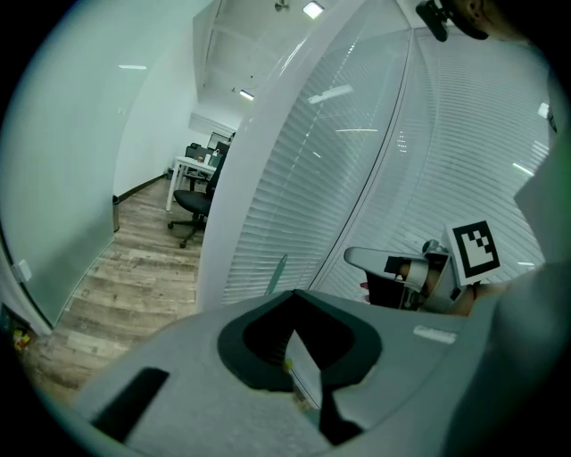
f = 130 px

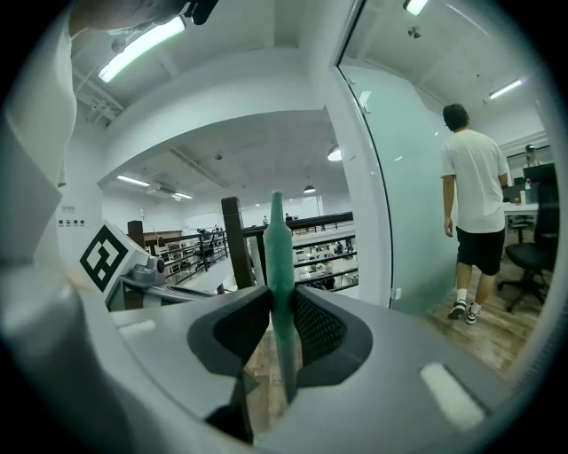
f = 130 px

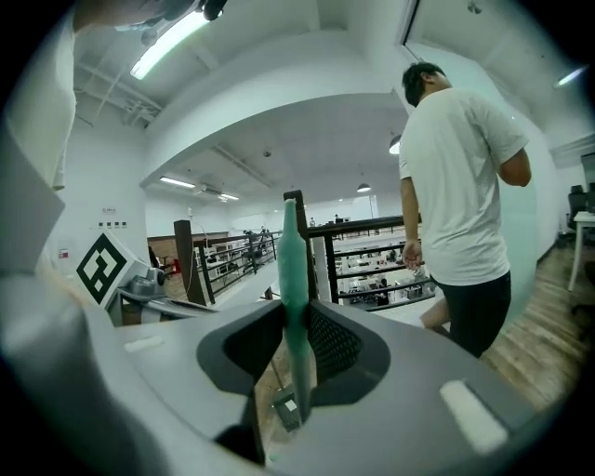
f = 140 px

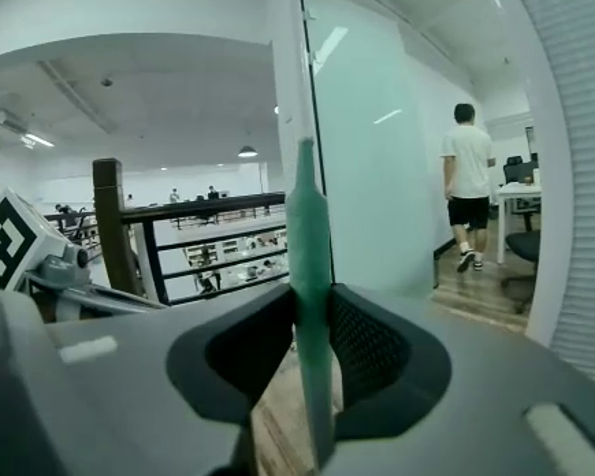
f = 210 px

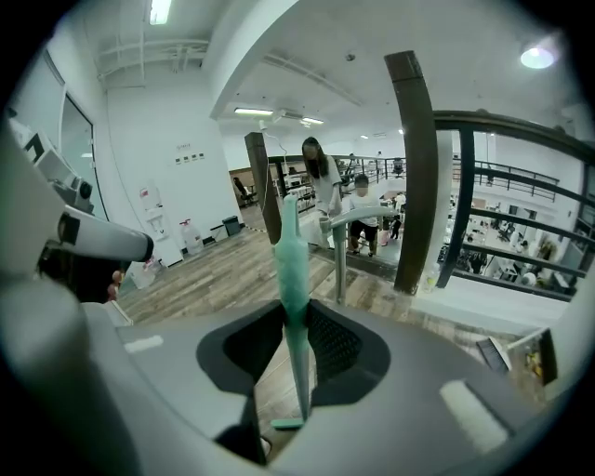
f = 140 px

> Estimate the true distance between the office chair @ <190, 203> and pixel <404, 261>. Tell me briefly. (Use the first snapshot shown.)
Straight-line distance, the office chair @ <190, 203> to pixel <404, 261>: 1.494 metres.
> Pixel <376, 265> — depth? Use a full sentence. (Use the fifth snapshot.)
Pixel <376, 265> is at a depth of 1.050 metres.
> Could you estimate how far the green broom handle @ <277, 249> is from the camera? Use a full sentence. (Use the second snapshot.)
The z-distance from the camera to the green broom handle @ <277, 249> is 0.098 metres.
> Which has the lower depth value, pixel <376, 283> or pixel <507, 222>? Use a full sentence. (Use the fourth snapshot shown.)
Looking at pixel <376, 283> and pixel <507, 222>, the camera sits closer to pixel <376, 283>.
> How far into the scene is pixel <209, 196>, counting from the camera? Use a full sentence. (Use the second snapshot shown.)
The distance from the camera to pixel <209, 196> is 5.835 metres.
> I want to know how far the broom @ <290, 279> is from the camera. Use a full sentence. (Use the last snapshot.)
The broom @ <290, 279> appears at a camera distance of 0.096 metres.
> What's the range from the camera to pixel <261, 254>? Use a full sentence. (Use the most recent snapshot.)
The image puts pixel <261, 254> at a depth of 1.593 metres.
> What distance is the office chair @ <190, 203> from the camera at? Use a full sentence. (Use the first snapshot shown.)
The camera sees the office chair @ <190, 203> at a depth of 1.110 metres.
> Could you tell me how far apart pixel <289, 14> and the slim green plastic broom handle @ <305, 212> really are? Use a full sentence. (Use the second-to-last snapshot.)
Measured point to point, pixel <289, 14> and the slim green plastic broom handle @ <305, 212> are 1.590 metres apart.
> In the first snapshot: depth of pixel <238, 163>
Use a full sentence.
The camera is separated from pixel <238, 163> by 0.224 metres.
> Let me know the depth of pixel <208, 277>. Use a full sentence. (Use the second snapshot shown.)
Pixel <208, 277> sits 2.651 metres from the camera.
